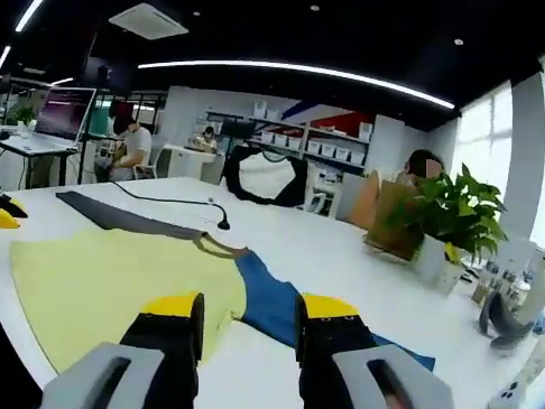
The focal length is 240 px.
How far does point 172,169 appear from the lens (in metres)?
3.539

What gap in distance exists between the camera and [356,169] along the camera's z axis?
15.814 feet

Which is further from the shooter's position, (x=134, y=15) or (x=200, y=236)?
(x=134, y=15)

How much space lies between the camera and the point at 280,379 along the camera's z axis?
21.8 centimetres

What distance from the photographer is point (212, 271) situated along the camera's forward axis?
415mm

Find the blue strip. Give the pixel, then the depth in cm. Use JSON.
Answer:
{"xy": [269, 300], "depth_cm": 37.0}

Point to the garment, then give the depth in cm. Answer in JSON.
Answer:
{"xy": [101, 278], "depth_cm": 27.8}

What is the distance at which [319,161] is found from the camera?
5.035 meters

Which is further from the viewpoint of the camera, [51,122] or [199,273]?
[51,122]

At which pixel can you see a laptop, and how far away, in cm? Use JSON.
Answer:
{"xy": [64, 115], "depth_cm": 62.7}

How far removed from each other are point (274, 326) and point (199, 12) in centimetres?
330.7

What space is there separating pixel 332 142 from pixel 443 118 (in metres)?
2.608

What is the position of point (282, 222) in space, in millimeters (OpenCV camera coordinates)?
(36, 68, 896)

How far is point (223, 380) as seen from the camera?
199 mm

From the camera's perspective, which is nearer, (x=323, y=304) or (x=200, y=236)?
(x=323, y=304)

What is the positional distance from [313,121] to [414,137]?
7.941 feet

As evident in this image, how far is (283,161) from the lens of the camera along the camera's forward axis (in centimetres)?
131.2

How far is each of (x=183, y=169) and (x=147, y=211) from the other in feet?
10.440

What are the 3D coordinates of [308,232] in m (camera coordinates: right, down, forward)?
(0.130, 0.100, 0.835)

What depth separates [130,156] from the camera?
2109mm
